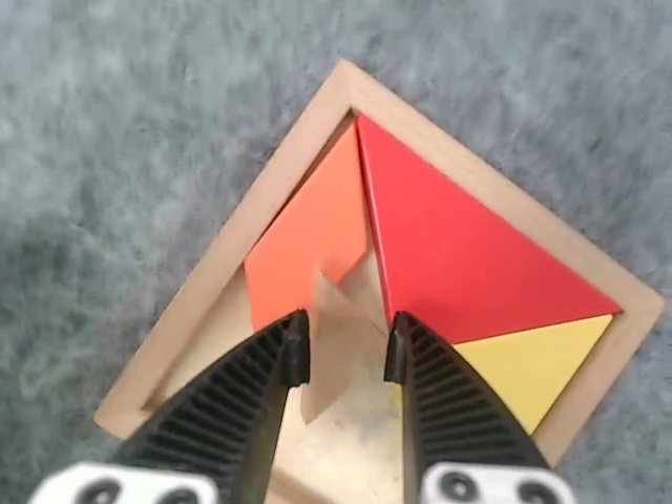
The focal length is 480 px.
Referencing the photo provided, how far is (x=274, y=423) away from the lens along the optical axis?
0.108m

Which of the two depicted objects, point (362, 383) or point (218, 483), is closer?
point (218, 483)

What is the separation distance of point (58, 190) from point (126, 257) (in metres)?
0.027

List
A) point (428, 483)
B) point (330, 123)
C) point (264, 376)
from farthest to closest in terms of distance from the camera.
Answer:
1. point (330, 123)
2. point (264, 376)
3. point (428, 483)

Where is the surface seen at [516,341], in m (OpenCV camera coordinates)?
(0.055, 0.028, 0.142)

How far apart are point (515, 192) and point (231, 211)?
8.4 cm

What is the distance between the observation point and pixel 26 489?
0.468 feet

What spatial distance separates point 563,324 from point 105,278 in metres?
0.136

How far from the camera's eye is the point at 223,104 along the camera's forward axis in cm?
14.2

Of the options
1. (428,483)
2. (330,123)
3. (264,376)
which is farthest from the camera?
(330,123)

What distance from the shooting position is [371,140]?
0.447 ft

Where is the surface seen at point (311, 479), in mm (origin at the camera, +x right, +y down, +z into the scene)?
(-6, 71, 146)

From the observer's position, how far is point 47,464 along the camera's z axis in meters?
0.143

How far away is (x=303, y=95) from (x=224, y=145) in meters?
0.028

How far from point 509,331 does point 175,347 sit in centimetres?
9.9

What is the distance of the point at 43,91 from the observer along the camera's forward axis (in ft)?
0.455

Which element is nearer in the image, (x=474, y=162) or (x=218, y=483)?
(x=218, y=483)

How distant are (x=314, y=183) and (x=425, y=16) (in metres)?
0.062

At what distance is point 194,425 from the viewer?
0.091m

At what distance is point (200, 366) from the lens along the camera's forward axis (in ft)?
0.472

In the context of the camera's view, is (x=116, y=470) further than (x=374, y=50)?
No

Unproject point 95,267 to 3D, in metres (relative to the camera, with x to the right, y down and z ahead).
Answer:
(-0.069, 0.006, 0.141)

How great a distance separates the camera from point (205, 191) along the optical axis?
142 millimetres
